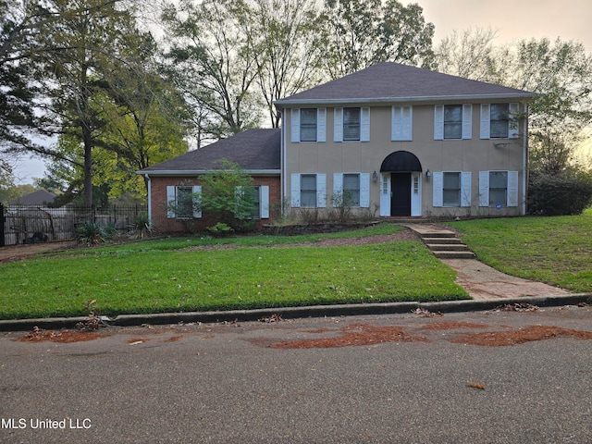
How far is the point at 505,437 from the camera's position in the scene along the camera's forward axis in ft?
7.57

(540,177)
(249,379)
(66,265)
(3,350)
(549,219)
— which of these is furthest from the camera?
(540,177)

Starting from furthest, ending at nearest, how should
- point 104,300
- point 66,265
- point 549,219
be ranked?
point 549,219
point 66,265
point 104,300

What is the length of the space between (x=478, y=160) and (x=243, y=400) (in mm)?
16089

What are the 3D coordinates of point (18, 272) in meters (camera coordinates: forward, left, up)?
(8.45, 6.58, -1.19)

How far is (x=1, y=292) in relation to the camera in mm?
6605

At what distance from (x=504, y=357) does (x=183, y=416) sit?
3.09m

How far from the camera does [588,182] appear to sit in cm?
1409

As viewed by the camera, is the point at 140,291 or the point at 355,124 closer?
the point at 140,291

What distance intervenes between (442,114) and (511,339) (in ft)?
45.7

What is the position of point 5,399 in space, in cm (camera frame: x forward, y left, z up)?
(299, 244, -148)

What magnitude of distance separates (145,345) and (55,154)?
24.3m

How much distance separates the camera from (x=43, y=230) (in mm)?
17688

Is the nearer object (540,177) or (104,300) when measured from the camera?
(104,300)

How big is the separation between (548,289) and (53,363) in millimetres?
7599

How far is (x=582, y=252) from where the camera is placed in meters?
8.44

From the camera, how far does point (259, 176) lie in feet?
56.3

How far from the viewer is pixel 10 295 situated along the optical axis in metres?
6.37

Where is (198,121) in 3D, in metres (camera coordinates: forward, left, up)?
(29.28, 8.01, 8.24)

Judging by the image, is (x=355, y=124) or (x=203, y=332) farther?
(x=355, y=124)

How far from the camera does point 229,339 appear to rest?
4473 mm

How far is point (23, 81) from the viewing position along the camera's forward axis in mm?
17250

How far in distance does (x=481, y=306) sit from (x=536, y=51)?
27.8 meters
